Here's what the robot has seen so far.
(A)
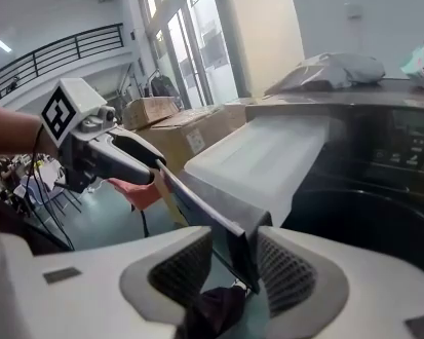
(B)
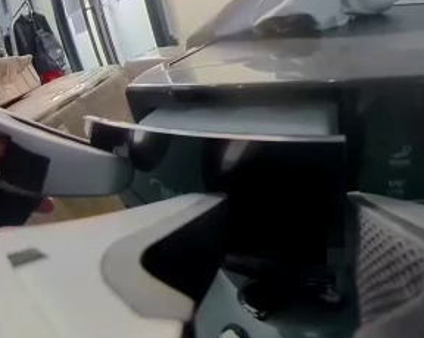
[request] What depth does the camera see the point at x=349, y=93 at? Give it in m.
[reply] 0.101
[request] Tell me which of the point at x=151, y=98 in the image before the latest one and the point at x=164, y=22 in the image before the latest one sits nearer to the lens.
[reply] point at x=151, y=98 in the image before the latest one
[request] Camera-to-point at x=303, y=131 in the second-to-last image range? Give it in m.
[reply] 0.222
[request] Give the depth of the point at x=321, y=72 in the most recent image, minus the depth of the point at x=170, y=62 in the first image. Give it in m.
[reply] -2.448
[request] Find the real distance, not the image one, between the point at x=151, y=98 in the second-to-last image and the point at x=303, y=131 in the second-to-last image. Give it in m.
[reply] 0.783
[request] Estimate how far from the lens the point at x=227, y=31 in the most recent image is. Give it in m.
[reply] 0.294
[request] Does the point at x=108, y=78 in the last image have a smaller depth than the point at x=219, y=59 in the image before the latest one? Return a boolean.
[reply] True
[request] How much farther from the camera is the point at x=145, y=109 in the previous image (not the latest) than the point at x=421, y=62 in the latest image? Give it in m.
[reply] 0.633
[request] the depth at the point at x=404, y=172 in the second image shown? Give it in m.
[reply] 0.113
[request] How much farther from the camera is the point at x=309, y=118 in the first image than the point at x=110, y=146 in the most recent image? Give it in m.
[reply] 0.088
